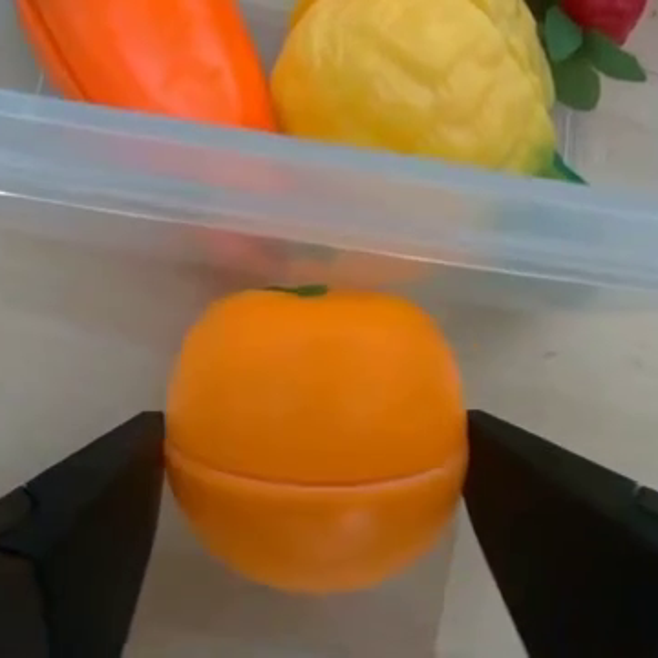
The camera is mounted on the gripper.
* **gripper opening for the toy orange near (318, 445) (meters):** 0.048
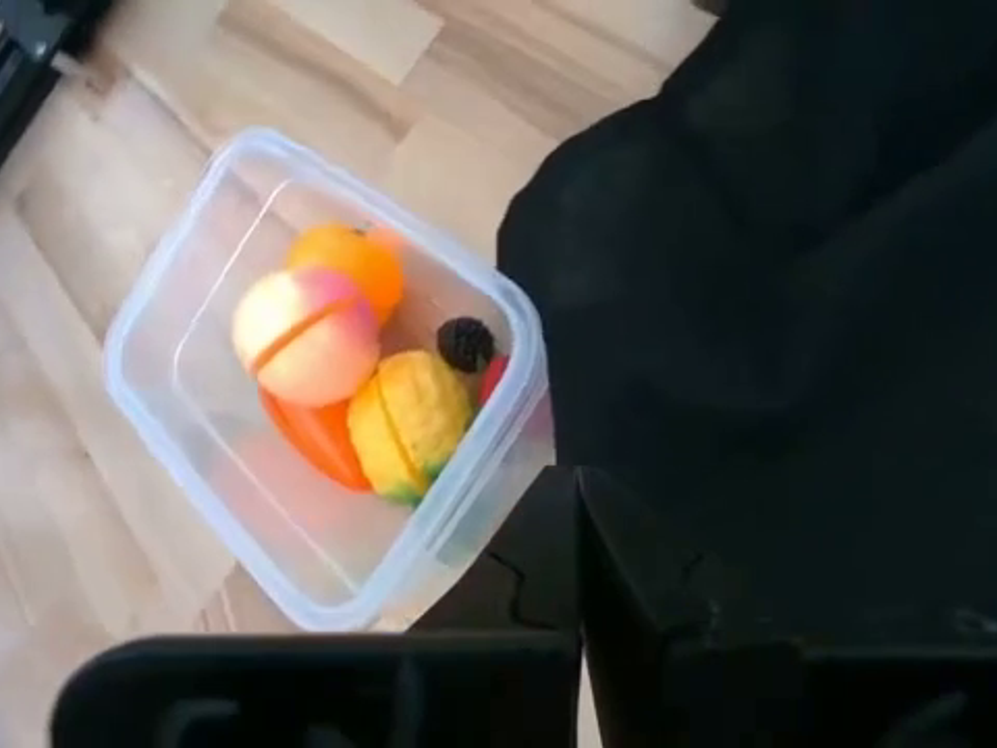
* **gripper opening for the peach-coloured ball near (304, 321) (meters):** 0.052
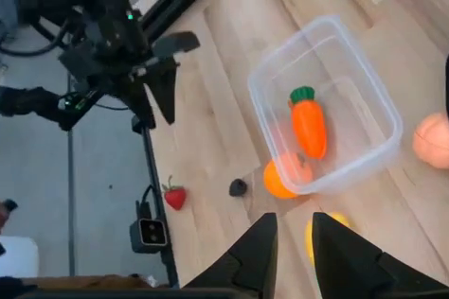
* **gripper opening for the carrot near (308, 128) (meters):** 0.037
